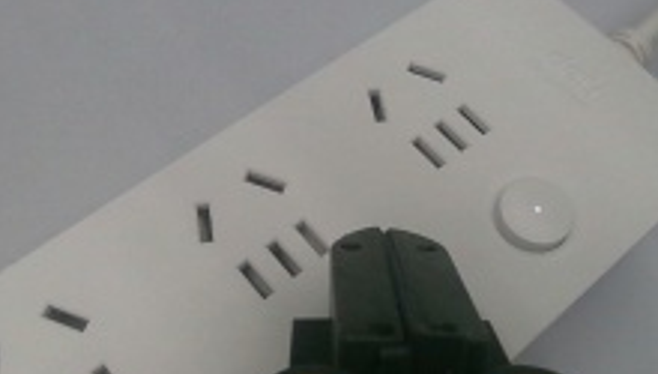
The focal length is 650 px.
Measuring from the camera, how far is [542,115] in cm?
13.6

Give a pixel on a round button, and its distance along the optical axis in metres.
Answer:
(533,210), 0.123 metres

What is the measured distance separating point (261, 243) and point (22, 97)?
8.7 centimetres

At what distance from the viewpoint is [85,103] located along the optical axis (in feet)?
0.539

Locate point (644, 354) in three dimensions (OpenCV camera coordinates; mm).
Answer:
(71, 38, 145)

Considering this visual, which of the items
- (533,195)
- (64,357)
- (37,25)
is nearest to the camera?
(64,357)

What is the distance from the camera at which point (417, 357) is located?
0.071m

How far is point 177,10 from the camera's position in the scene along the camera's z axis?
0.183m

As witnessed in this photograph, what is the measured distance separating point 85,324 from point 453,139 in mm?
77

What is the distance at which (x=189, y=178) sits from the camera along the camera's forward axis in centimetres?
12.1

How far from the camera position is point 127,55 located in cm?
17.3

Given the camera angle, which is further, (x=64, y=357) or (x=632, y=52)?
(x=632, y=52)

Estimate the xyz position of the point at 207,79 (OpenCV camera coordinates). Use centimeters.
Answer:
(-3.2, -2.8, 17.1)

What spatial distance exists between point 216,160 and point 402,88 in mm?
41

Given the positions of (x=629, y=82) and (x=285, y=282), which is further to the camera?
(x=629, y=82)

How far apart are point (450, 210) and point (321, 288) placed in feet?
0.096

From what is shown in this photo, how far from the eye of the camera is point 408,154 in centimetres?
12.8

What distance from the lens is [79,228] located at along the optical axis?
0.374 feet
